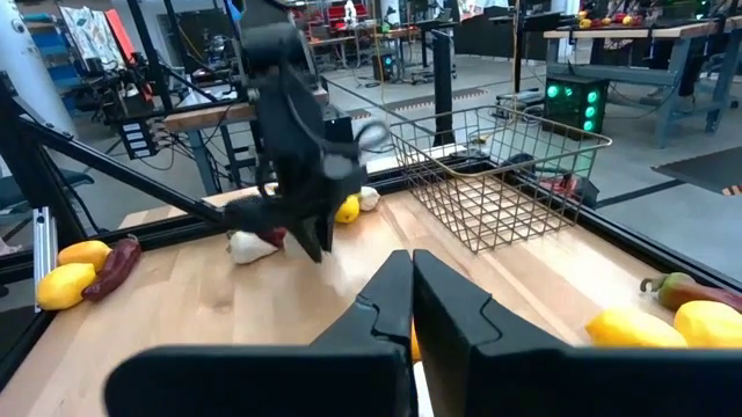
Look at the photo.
1. For the yellow lemon @ <624, 328>, what's the left/right correction for the gripper?
(A) 20 centimetres to the right (B) 20 centimetres to the left
(A)
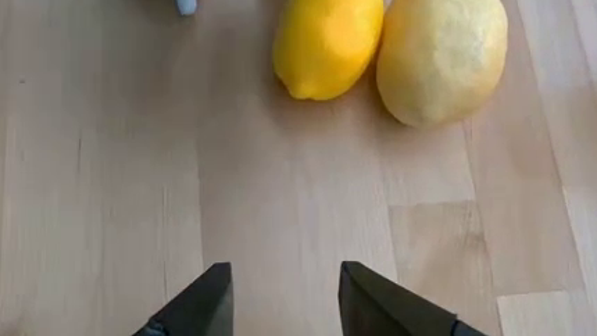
2. For the larger pale yellow fruit @ <443, 49>, what's the left/right correction for the gripper?
(A) 8 centimetres to the left (B) 8 centimetres to the right
(B)
